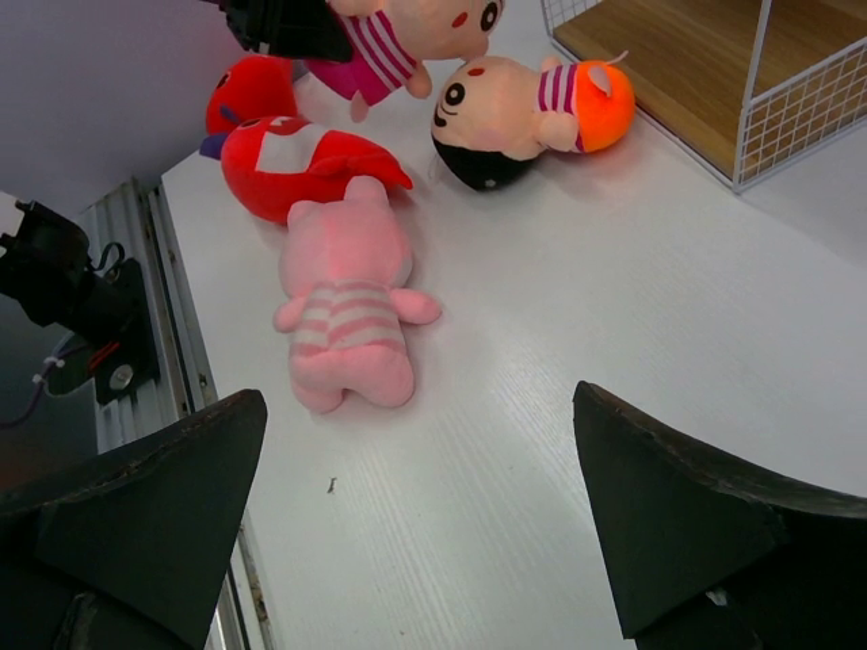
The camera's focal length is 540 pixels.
Suppose the frame were flipped horizontally; would the doll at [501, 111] then be rightward of the pink animal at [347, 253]?
Answer: No
Is nudging the pink animal to the right in the camera frame the way to close the gap between it and the gripper?
Answer: Yes
In OpenGL-style texture coordinates with v = 0 at the bottom of the image, which has the greater v, the pink animal or the doll?
Answer: The doll
